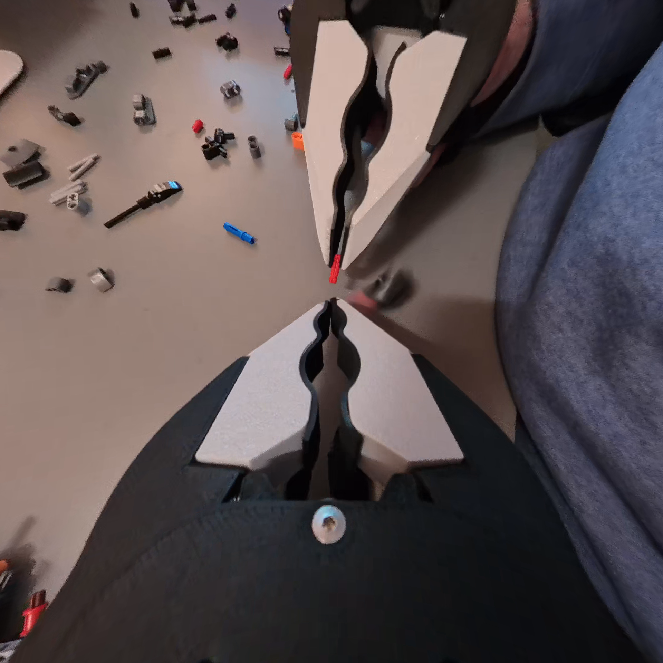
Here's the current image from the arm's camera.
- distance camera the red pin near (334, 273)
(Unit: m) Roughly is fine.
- Maybe 0.15 meters.
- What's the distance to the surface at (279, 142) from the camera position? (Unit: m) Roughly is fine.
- Roughly 0.22 meters from the viewpoint.
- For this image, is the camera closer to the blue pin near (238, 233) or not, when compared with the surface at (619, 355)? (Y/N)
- N.
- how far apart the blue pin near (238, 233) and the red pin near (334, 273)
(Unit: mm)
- The distance is about 82 millimeters.
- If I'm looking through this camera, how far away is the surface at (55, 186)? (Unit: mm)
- The surface at (55, 186) sits about 211 millimeters away.
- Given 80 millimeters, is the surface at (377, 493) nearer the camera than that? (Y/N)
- N.
